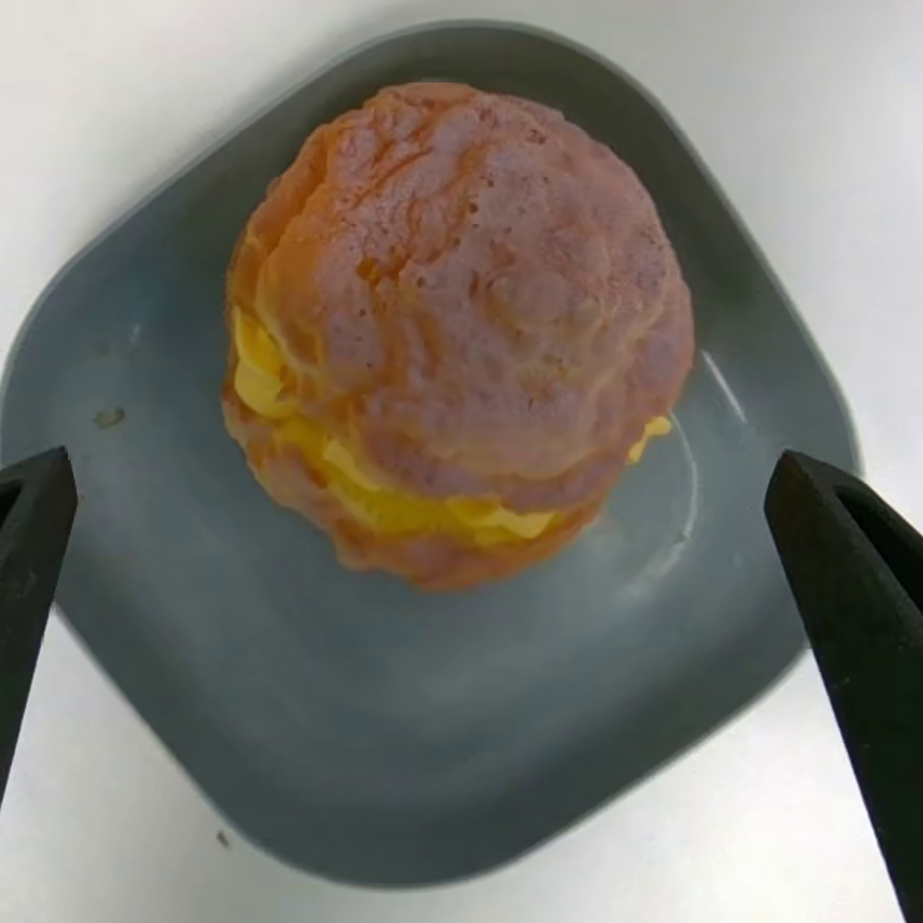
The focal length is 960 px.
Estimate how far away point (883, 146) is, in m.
0.188
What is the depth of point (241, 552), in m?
0.192
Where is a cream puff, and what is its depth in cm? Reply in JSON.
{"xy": [459, 331], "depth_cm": 13.4}
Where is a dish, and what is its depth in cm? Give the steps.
Pixel: (418, 771)
Endpoints: (113, 682), (751, 236)
Span in the image = sqrt((751 - 113)^2 + (682 - 236)^2) = 778 px
Real span: about 15.3 cm
Depth = focal length * real span / span in the image = 960 * 15.3 / 778 = 18.9 cm
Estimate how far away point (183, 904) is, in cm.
20.7
